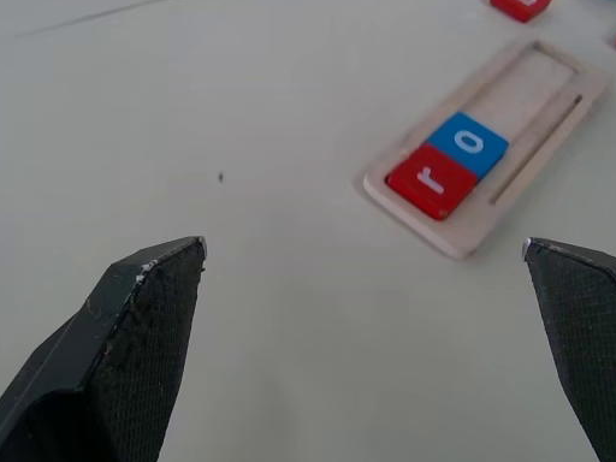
the surface at 525,213 distance from the surface at 409,113: 75 mm
viewer distance to the surface at 481,203: 214 mm
the surface at 475,118 depth: 244 mm
the surface at 160,412 z-depth: 76 mm
range the surface at 481,203 to the surface at 397,203: 40 mm
the surface at 525,213 distance to camera: 213 mm
spatial distance the surface at 475,118 to the surface at 160,412: 220 mm
